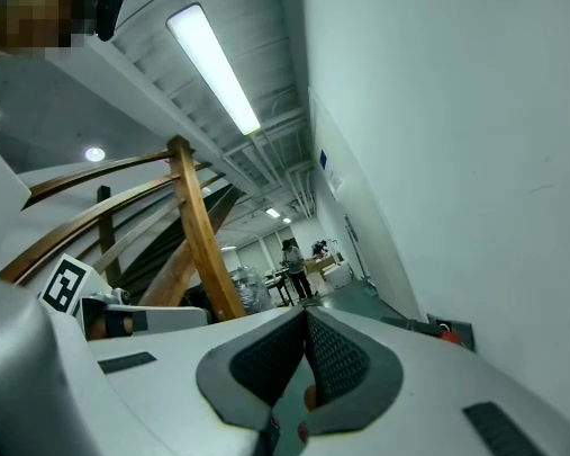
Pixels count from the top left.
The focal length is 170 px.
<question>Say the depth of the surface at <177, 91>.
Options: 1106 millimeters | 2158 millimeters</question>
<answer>1106 millimeters</answer>
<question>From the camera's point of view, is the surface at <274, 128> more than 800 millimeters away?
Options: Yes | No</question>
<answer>Yes</answer>
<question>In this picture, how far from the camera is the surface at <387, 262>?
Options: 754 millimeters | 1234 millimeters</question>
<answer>1234 millimeters</answer>
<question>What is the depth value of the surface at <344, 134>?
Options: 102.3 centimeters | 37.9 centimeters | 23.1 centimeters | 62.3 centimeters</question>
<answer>102.3 centimeters</answer>
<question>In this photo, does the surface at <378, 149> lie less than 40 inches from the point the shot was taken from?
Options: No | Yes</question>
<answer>Yes</answer>
